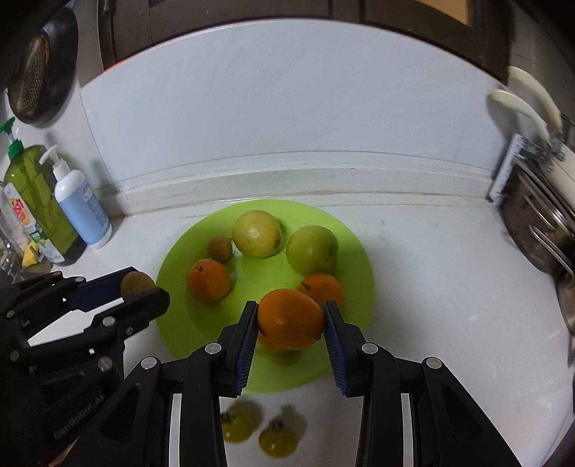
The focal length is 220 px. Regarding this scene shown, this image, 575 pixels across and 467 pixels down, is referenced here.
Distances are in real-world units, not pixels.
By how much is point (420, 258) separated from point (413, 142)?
0.177 meters

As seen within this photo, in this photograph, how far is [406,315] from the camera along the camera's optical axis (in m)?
0.192

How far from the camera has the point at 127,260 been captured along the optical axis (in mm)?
249

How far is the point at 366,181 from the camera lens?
0.307 m

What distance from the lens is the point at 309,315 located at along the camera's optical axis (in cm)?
10.3

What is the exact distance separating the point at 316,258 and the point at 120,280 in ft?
0.519

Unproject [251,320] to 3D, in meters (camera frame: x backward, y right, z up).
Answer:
(-0.101, -0.019, -0.035)

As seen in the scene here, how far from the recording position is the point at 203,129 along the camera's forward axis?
0.246 metres

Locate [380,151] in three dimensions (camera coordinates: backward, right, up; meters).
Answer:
(-0.285, 0.131, 0.140)

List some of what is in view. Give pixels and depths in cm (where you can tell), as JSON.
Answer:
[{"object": "blue pump bottle", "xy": [83, 208]}, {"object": "green soap bottle", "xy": [36, 201]}, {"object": "small brown fruit", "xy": [219, 248], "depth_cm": 22.3}, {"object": "orange", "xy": [290, 319], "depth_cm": 10.0}]

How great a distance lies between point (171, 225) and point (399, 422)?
0.331m

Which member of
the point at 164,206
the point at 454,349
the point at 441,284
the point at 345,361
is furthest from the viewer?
the point at 164,206

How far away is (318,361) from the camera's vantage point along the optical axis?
0.156 meters

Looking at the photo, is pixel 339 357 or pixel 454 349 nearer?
pixel 339 357

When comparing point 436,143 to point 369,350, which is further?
point 436,143

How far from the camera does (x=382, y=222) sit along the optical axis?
27.8 cm

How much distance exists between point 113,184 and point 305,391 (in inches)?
16.12

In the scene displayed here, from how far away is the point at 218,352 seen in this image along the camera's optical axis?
2.94 inches
